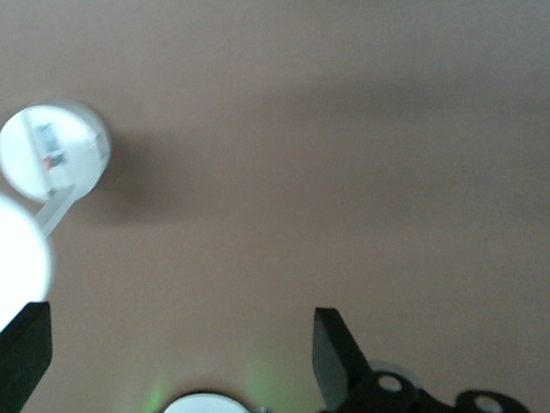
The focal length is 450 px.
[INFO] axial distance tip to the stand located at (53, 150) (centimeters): 34.2
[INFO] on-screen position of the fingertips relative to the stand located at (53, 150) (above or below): below
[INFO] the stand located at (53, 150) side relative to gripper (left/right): left
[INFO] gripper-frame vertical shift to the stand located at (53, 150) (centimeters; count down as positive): -4.8
